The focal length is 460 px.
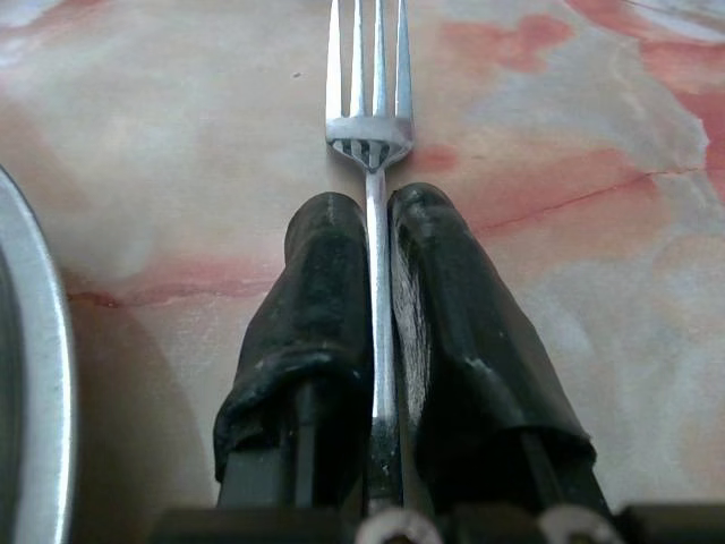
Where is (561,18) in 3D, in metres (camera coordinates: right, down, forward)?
(0.076, -0.093, 0.171)

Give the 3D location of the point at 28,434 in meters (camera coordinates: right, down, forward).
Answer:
(-0.045, 0.023, 0.060)

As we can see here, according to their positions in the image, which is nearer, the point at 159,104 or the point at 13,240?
the point at 13,240

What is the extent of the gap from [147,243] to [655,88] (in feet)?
0.531

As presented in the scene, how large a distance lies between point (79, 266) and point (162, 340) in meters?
0.029

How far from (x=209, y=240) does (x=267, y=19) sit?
3.92 inches

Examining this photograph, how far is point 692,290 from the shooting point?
0.104m

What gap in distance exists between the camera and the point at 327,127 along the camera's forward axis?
0.130 meters

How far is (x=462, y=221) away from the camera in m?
0.105

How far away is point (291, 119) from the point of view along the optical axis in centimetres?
13.0

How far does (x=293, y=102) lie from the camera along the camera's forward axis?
13.5cm

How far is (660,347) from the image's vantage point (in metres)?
0.096

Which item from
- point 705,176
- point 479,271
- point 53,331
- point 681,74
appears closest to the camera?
point 53,331

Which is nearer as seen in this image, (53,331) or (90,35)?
(53,331)

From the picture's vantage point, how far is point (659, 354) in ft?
0.313

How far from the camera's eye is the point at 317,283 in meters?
0.077

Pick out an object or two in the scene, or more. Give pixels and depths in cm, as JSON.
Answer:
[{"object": "steel fork", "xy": [370, 126], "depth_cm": 13.1}]

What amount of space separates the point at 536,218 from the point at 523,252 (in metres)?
0.012
